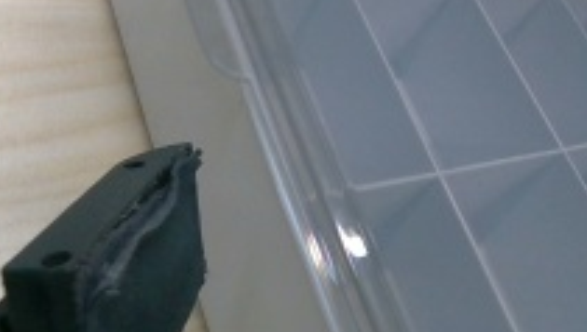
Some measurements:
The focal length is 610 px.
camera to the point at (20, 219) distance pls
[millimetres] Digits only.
176

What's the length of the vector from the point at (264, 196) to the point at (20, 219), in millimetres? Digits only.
76

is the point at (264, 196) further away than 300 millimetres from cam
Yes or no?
no

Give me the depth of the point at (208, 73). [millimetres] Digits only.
157

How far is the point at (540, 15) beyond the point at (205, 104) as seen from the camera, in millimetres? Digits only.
70

